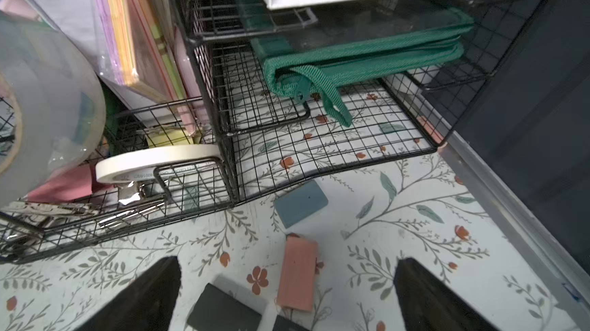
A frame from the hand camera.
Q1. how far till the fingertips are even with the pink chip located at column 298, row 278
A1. About 4.3 cm along the axis.

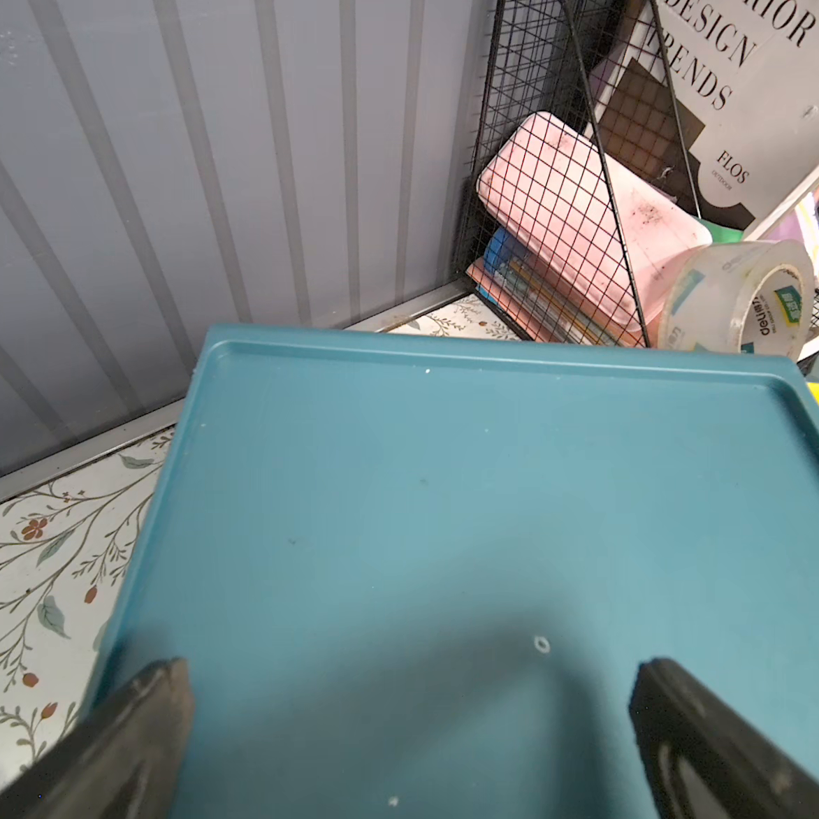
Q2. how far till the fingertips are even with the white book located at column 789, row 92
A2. About 28.2 cm along the axis.

